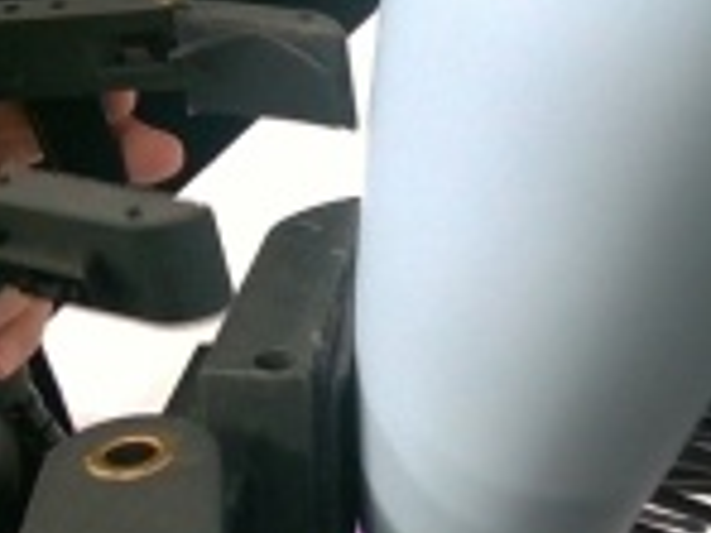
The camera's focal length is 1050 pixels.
**Does the surface at [511, 444] fall at a range of less than 33 mm from the camera? Write 1 for yes and 0 for no.**
0

**Determine the distance from the surface at [112, 108] to the surface at [511, 444].**
200 mm.

**depth of the surface at [391, 280]**
66 mm.

**distance from the surface at [189, 252] to the surface at [184, 69]?**
69 mm.

**Find the depth of the surface at [189, 252].**
174 mm.

**What's the depth of the surface at [184, 69] in this frame?**
229 mm.

**I need to know: is the surface at [223, 391] over 180 mm from the camera? Write 1 for yes and 0 for no.**
0

**Report the point-to-point distance between the surface at [391, 280] and the surface at [247, 242].**
387 mm.

